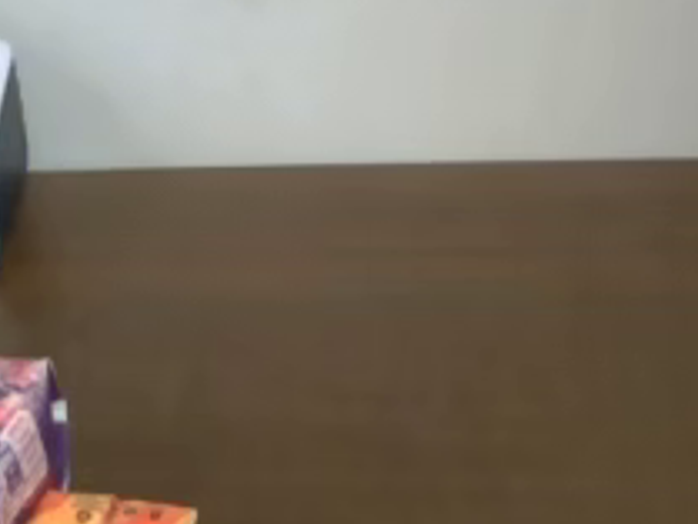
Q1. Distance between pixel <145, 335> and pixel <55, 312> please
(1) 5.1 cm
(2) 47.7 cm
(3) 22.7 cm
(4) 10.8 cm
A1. (1)

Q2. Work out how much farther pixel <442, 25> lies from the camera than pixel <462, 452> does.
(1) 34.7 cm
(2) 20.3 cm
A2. (2)

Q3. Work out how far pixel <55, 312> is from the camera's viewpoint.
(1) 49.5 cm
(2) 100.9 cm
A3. (1)

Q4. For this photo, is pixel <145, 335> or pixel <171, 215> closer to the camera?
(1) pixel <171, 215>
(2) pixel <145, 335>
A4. (2)

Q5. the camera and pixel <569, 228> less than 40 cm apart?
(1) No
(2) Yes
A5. (1)

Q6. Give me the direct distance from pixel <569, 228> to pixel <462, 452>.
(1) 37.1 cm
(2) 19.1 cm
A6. (2)

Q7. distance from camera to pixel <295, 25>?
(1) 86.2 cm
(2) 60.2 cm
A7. (2)

